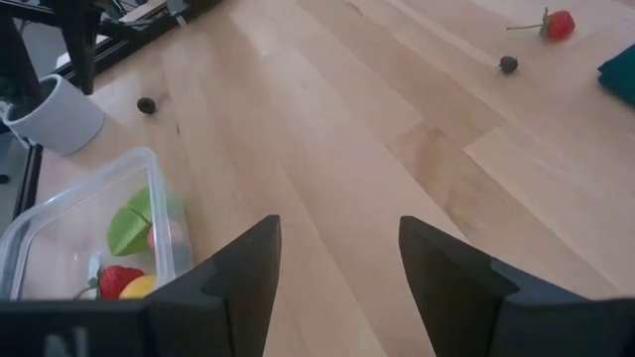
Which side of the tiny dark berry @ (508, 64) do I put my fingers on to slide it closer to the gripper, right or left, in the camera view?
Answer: right
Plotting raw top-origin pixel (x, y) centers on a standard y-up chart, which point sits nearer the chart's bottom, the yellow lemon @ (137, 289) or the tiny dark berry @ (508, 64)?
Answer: the tiny dark berry
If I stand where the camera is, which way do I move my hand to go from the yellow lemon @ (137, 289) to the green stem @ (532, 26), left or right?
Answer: right
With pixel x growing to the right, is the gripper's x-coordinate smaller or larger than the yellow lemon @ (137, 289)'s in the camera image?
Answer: larger
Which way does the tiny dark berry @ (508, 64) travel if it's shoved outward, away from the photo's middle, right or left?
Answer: right
